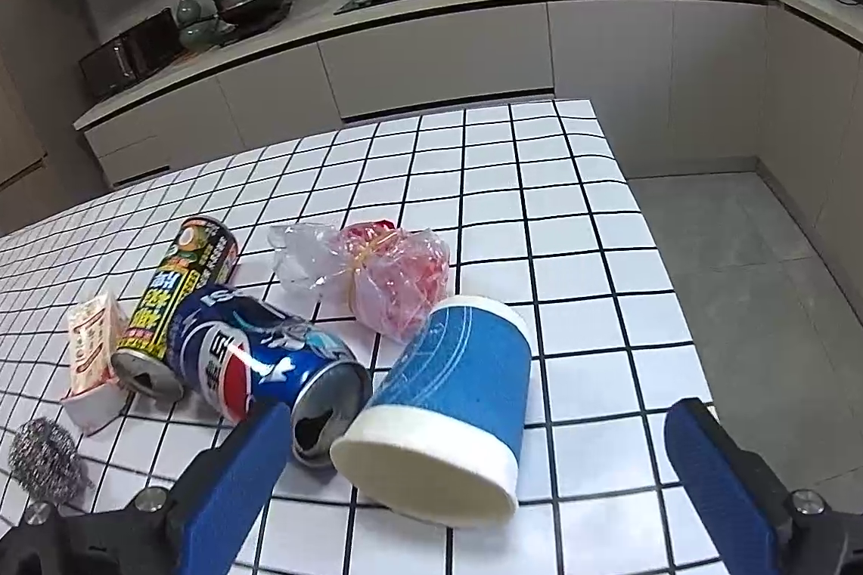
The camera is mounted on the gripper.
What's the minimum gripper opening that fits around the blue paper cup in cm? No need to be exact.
Around 6 cm
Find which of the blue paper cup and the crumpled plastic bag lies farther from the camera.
The crumpled plastic bag
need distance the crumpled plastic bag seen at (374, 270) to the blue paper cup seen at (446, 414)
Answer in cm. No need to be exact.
Around 10 cm
